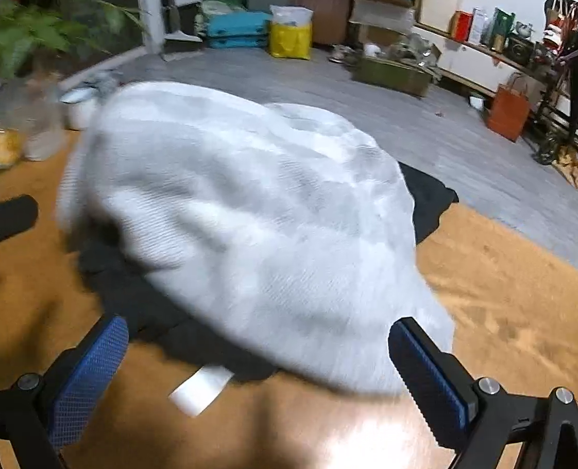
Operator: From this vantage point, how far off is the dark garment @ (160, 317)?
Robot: 0.198m
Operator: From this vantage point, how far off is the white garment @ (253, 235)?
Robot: 0.199m
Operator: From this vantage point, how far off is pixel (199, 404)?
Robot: 0.195m
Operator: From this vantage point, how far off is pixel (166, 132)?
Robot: 0.191m
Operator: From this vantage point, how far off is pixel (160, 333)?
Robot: 0.203m
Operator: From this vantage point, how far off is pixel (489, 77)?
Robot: 1.493m
